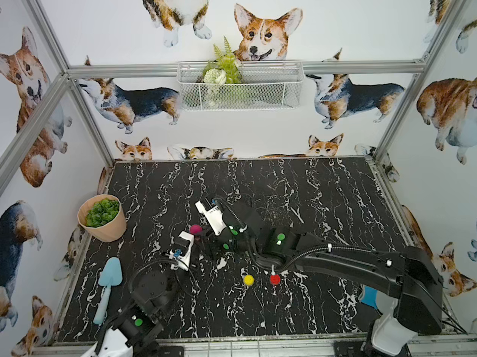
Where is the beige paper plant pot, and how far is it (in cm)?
(108, 232), 90.5 cm
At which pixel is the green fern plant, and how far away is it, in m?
(225, 68), 0.840 m
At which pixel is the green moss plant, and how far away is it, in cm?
(103, 210), 92.7 cm
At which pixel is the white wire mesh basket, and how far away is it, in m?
(278, 84), 0.863 m
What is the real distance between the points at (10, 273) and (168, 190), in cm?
56.3
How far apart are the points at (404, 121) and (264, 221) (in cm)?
67.3
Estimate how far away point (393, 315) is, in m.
0.52
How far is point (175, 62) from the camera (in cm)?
91.0
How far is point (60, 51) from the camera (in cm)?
88.2
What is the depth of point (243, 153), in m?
1.28
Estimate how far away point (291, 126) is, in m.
1.17
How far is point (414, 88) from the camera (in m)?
1.00
